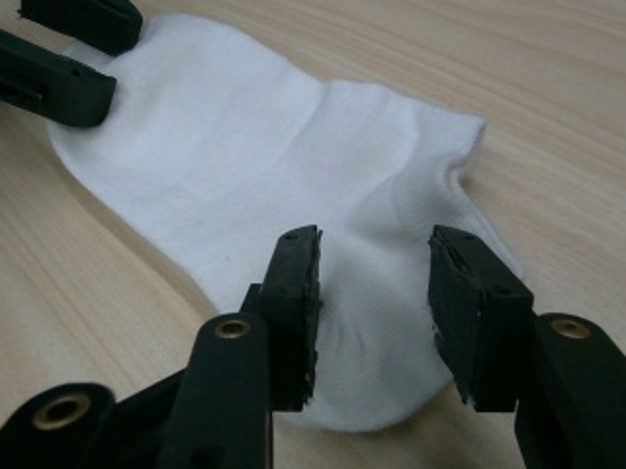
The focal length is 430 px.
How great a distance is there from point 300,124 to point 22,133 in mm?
121

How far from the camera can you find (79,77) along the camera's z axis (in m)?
0.14

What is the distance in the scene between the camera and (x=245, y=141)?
0.15 m

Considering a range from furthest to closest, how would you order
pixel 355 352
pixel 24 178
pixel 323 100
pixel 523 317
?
pixel 24 178, pixel 323 100, pixel 355 352, pixel 523 317

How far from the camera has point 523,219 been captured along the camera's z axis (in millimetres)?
120

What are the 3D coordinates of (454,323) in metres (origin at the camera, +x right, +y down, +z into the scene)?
(0.027, 0.017, 0.079)

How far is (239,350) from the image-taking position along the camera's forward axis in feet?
0.21

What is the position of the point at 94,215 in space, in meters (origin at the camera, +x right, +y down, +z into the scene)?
(-0.076, -0.007, 0.152)

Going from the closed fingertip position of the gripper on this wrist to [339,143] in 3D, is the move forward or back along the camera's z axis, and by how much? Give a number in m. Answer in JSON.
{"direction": "forward", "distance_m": 0.018}

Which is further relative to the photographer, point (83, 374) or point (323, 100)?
point (323, 100)

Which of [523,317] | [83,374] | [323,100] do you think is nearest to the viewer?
[523,317]

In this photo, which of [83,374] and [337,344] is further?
[83,374]

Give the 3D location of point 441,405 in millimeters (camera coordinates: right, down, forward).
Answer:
(28, 38, 92)

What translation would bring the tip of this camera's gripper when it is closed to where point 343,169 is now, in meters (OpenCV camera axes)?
(-0.006, -0.026, 0.013)

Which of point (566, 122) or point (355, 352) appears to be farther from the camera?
point (566, 122)

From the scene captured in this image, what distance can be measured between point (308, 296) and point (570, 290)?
76mm

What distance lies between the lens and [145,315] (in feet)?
0.42

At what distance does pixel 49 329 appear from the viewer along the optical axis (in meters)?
0.13

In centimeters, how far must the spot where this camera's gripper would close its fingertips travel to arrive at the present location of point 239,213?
4.2

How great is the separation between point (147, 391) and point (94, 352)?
2.98 inches

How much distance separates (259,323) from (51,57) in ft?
0.42

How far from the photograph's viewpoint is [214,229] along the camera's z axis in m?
0.12

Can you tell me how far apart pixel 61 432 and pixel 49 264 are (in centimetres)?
11.0

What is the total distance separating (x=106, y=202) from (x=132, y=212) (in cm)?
1.4

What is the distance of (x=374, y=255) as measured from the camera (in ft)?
0.34

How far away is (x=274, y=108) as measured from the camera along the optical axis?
5.93 inches

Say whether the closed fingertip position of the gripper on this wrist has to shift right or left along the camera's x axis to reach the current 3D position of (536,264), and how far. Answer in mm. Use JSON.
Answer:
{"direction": "right", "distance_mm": 46}
